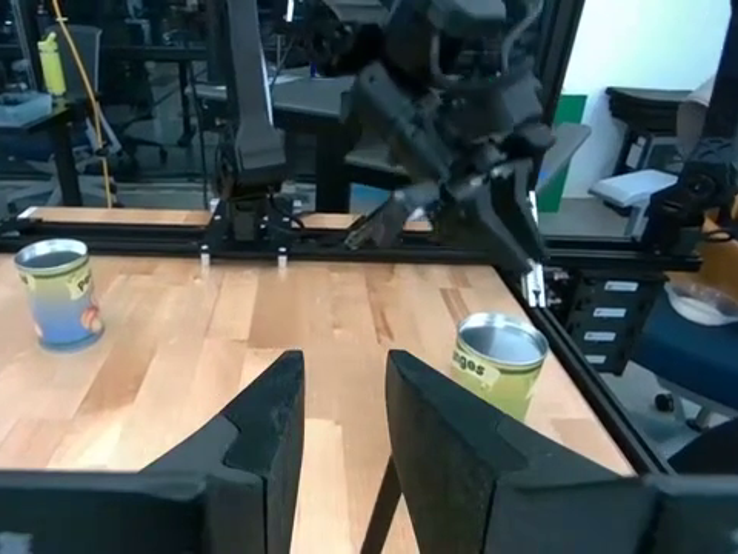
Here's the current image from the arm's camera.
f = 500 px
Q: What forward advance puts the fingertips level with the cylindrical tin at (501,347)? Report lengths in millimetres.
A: The axial distance from the jaws to the cylindrical tin at (501,347) is 244 millimetres.
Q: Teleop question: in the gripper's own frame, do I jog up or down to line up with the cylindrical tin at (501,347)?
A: To aim directly at the cylindrical tin at (501,347), the end effector must shift, in its own frame, down.
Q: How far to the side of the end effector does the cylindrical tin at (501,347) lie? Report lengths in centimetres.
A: With respect to the gripper tips, the lateral displacement of the cylindrical tin at (501,347) is 14.6 centimetres to the right.
